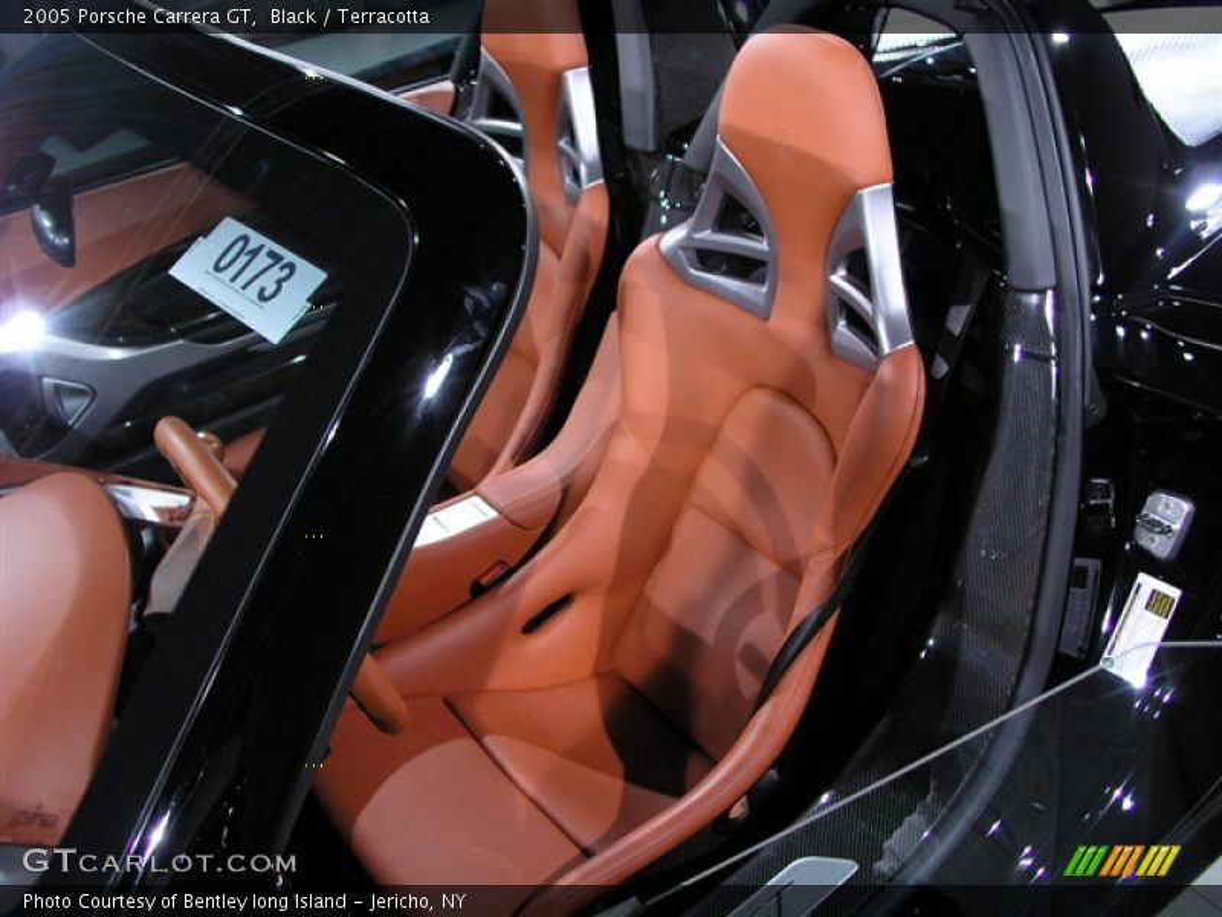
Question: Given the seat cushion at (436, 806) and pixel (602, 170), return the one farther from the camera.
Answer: pixel (602, 170)

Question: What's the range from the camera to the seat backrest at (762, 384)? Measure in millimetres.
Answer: 1858

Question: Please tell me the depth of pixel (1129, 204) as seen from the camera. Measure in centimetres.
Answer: 166.1

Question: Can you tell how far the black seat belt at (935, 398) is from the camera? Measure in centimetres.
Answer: 176.1

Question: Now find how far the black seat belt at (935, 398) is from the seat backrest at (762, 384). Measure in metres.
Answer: 0.217

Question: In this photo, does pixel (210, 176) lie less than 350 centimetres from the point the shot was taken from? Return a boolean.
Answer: True

